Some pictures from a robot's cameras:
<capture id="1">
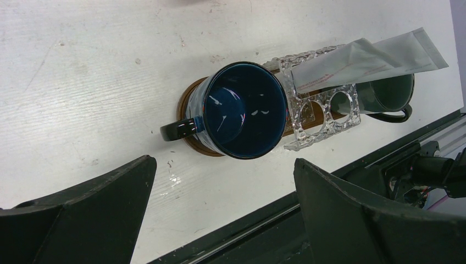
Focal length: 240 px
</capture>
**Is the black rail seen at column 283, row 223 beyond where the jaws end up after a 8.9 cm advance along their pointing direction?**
no

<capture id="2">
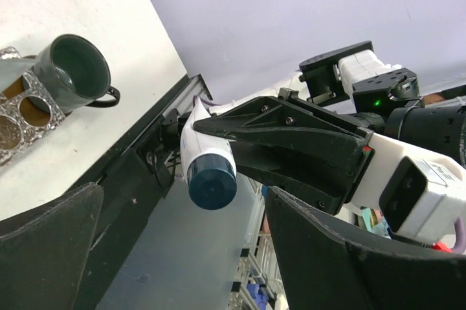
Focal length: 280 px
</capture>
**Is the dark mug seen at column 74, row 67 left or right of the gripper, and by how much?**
left: 17.5 cm

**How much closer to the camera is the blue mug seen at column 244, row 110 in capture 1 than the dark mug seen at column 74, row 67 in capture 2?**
13.4 cm

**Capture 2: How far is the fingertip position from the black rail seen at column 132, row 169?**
around 43.3 cm

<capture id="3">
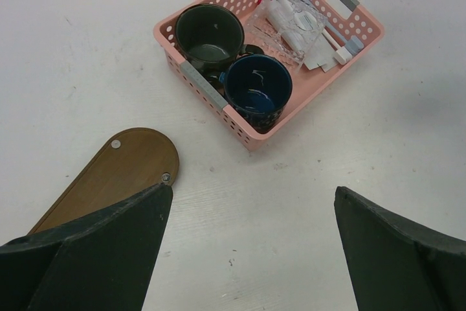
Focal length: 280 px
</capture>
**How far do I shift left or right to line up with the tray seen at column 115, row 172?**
left: 18.1 cm

